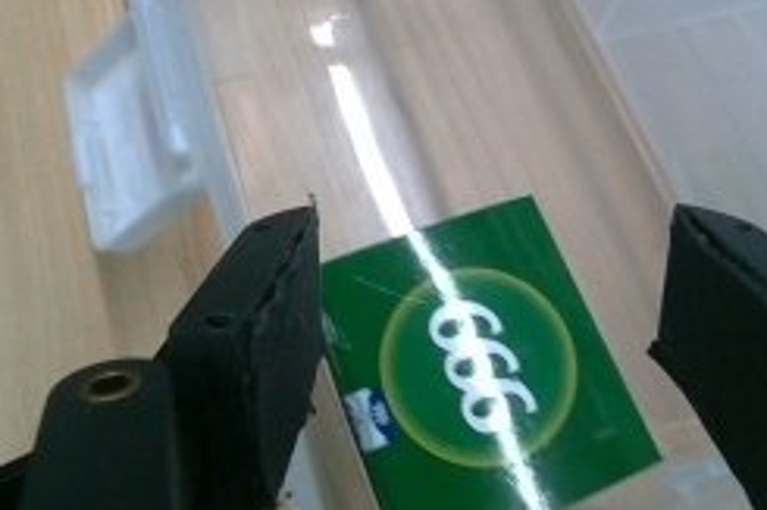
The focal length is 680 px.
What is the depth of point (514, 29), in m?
0.338
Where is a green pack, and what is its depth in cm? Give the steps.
Location: (489, 411)
Endpoints: (354, 426), (593, 323)
Span in the image = √((593 - 354)² + (426 - 323)²) = 260 px
Actual span ≈ 7.2 cm
Distance = focal length · actual span / span in the image = 680 · 7.2 / 260 = 18.8 cm
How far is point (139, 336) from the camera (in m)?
0.256
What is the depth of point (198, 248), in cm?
27.3
